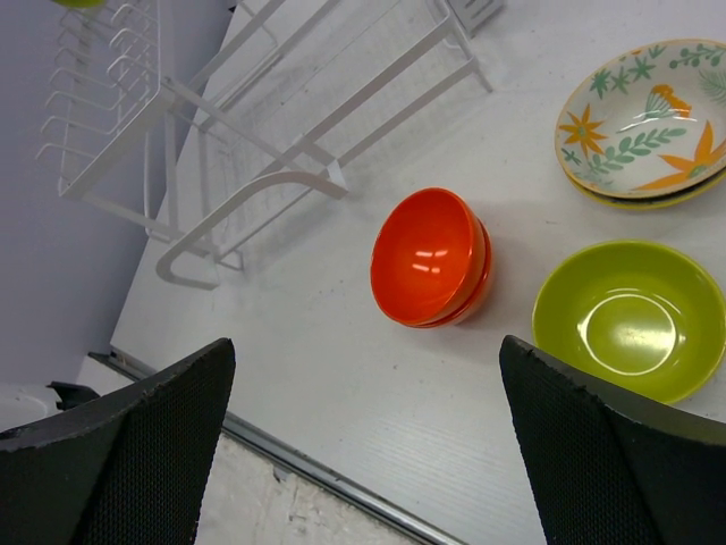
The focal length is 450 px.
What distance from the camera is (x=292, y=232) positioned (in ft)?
1.91

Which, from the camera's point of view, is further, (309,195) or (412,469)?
(309,195)

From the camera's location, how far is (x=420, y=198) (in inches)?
14.70

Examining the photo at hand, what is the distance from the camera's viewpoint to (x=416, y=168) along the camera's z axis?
0.49 metres

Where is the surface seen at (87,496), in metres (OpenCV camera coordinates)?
(-0.046, 0.035, 0.071)

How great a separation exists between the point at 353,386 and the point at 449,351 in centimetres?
11.1

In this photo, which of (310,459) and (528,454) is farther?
(310,459)

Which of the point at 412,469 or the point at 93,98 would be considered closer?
the point at 412,469

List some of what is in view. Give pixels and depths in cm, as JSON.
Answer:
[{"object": "metal strip", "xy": [329, 483], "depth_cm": 43.4}]

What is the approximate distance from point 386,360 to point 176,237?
28.1 centimetres

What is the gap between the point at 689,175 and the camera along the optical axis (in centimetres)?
30.5

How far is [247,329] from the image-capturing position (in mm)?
577

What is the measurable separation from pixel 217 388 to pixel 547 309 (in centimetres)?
25.5

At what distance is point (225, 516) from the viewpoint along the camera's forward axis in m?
0.50

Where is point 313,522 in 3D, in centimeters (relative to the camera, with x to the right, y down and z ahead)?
(-5.6, 23.4, 42.7)

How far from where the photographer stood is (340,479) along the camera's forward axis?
1.414ft

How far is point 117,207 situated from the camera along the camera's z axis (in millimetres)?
449

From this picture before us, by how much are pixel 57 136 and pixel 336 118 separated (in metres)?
0.55
